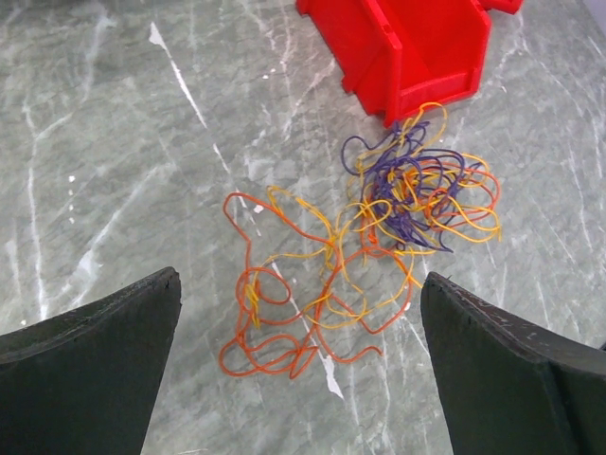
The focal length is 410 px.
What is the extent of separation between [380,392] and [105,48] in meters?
0.33

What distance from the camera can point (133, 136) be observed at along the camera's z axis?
0.986 feet

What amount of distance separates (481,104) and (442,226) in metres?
0.17

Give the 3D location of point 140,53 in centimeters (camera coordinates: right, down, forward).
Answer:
(-12.7, -13.6, 32.3)

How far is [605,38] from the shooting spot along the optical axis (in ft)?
1.85

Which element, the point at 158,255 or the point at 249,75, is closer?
the point at 158,255

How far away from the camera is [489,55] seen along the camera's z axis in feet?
1.52

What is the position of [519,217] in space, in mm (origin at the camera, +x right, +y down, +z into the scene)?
(217, -10, 401)

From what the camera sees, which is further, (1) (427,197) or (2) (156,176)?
(1) (427,197)

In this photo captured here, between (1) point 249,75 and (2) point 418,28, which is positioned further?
(2) point 418,28

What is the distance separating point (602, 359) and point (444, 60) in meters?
0.39

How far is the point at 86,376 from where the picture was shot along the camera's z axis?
0.295 ft

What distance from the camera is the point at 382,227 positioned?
1.132 ft

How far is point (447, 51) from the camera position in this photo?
15.48 inches

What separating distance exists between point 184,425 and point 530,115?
46.5cm

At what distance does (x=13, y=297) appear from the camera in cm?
24.7

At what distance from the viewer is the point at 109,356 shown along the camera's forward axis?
99 mm

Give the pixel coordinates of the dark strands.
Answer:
(409,193)
